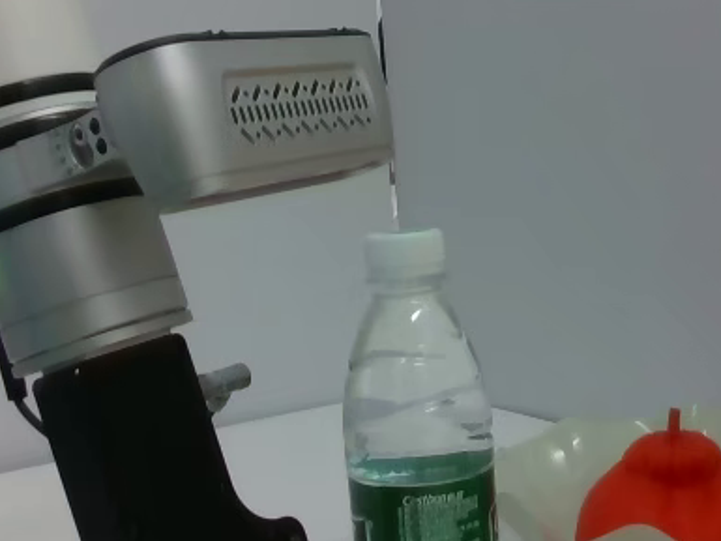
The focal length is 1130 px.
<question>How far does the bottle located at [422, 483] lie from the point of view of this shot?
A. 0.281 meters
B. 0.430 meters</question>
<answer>B.</answer>
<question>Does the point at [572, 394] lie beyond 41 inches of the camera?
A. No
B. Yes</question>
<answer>A.</answer>
